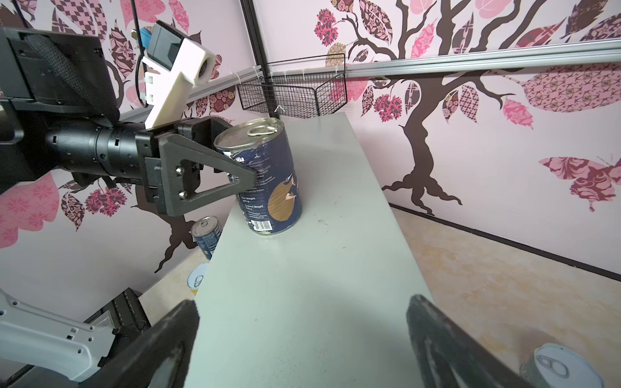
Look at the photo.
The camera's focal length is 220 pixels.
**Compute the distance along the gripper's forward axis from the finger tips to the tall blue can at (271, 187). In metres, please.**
0.142

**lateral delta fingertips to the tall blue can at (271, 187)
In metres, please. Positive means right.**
-0.029

